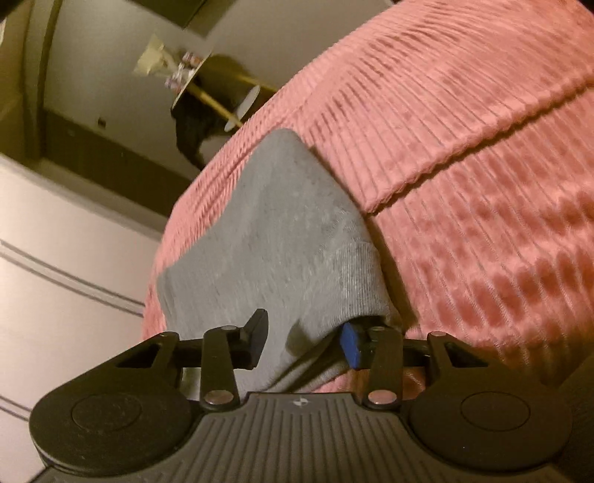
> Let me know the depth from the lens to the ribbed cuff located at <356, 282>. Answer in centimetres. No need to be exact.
13 centimeters.
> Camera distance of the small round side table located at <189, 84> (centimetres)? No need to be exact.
140 centimeters.
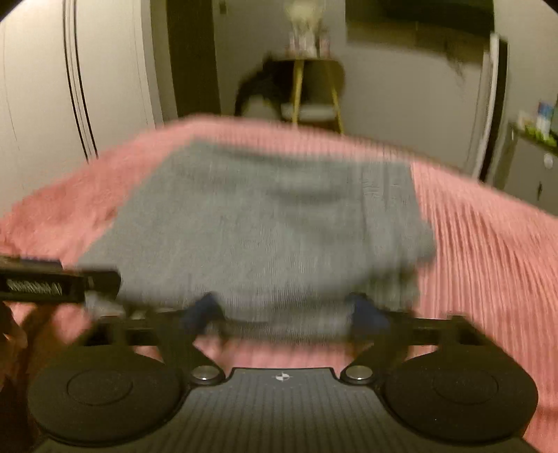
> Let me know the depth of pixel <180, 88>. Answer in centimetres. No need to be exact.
255 centimeters.
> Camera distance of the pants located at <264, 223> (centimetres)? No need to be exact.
23 centimeters.
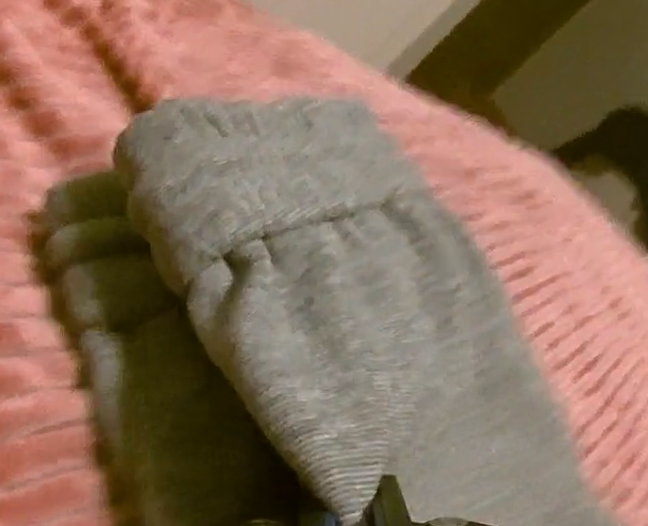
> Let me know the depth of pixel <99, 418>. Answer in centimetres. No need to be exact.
19 centimeters.
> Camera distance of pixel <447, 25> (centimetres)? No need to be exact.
145 centimeters.
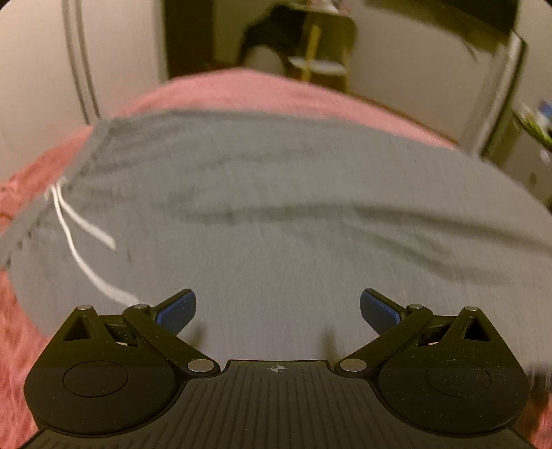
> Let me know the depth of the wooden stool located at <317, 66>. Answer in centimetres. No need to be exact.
150 centimeters.
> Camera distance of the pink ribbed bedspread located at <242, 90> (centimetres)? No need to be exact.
53 centimeters.
